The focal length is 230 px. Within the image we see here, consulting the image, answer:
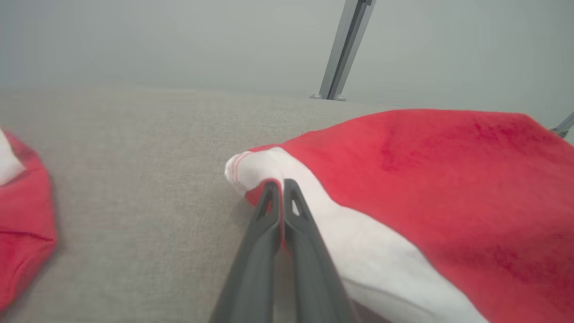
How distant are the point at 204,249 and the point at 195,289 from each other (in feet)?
0.08

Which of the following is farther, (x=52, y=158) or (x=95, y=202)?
(x=52, y=158)

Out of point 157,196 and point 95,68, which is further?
point 95,68

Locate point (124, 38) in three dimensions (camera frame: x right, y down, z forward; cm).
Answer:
(-35.9, -27.2, 50.5)

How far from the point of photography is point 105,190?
6.73 inches

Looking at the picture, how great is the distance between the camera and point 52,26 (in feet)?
1.52

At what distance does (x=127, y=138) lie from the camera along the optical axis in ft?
0.72

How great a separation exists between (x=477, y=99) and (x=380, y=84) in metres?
0.36

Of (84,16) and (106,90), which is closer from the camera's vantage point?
(106,90)

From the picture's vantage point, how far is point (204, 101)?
29.9 centimetres

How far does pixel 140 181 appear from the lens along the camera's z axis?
0.18 metres

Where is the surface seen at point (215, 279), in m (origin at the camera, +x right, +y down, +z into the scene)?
(-0.044, 0.073, 0.138)

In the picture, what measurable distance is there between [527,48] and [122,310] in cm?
102.8

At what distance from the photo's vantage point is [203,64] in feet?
1.87

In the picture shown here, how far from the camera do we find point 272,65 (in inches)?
23.45

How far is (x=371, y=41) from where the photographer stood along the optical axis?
0.59m

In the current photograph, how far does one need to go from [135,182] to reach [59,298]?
87 mm

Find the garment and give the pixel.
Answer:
(432,187)
